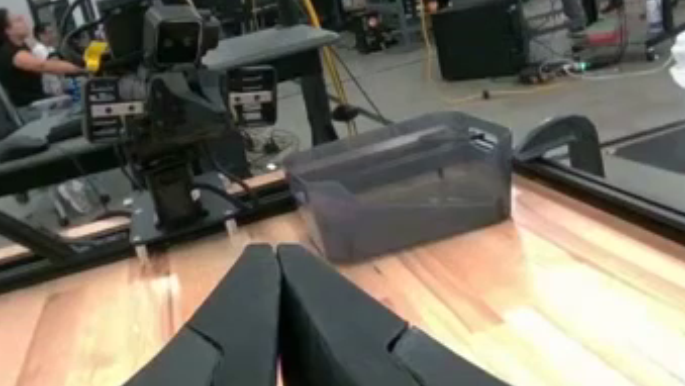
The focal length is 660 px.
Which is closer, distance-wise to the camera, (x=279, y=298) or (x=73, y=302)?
(x=279, y=298)

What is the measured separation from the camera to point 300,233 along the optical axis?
2.331 ft

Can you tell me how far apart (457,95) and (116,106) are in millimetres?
3738

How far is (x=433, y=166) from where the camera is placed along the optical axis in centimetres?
60.7

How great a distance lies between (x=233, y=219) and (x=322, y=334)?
0.673 meters

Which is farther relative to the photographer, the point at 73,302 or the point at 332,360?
the point at 73,302

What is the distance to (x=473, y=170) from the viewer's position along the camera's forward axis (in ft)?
2.025

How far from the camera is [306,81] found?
58.07 inches

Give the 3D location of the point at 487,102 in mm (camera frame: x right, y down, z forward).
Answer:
(853, -555, 4150)

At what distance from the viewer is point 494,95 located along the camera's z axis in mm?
4287

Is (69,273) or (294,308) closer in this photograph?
(294,308)

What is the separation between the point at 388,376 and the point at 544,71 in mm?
4593

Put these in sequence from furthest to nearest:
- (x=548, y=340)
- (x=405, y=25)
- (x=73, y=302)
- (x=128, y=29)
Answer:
1. (x=405, y=25)
2. (x=73, y=302)
3. (x=128, y=29)
4. (x=548, y=340)

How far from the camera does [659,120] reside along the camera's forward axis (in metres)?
3.345

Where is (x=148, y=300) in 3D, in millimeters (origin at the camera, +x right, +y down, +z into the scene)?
(-188, 104, 619)

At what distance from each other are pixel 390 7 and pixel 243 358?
496.5 cm

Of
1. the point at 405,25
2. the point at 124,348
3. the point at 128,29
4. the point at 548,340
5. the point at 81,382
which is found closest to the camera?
the point at 548,340

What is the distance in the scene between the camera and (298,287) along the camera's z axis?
0.089 m

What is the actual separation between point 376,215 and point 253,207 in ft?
0.687

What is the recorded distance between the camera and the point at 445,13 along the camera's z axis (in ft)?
14.471

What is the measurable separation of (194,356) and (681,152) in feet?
10.421

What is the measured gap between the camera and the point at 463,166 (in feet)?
2.014

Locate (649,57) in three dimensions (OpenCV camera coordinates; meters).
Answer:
(1.869, -0.849, 4.410)
